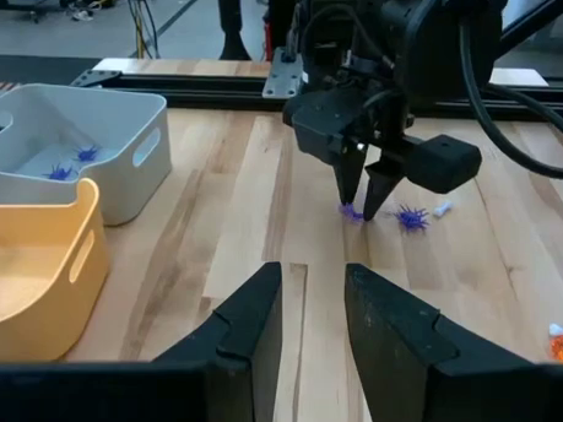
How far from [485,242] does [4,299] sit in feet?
1.418

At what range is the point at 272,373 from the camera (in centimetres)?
8.3

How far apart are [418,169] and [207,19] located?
3.490m

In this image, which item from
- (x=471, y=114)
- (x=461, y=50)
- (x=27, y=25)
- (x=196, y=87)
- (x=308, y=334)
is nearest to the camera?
(x=461, y=50)

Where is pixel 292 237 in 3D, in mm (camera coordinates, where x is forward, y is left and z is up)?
(386, -11, -25)

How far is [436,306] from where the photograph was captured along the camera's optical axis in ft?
1.071

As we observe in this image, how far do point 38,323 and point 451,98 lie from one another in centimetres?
30.0

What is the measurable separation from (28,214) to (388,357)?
1.207 feet

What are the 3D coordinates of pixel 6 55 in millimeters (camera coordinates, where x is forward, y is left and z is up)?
(2911, 2047, 1156)

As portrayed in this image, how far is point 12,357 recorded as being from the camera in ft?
0.869

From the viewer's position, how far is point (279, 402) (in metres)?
0.270

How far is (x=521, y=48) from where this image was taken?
2839 mm

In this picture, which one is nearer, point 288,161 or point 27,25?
point 288,161

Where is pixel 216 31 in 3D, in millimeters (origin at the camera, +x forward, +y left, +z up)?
(3099, 510, 1409)

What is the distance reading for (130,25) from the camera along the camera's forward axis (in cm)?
330.5

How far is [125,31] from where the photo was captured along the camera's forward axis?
3.192 metres

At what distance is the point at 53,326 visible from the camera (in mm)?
265

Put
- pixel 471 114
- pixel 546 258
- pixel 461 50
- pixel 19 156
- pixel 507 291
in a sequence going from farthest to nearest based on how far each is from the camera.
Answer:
pixel 471 114
pixel 19 156
pixel 546 258
pixel 507 291
pixel 461 50

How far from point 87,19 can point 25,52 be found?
73.1 centimetres

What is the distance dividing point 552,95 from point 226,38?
2300 millimetres

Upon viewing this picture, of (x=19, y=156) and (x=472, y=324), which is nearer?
(x=472, y=324)

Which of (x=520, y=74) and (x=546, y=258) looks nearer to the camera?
(x=546, y=258)

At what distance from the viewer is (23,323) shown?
0.787 ft
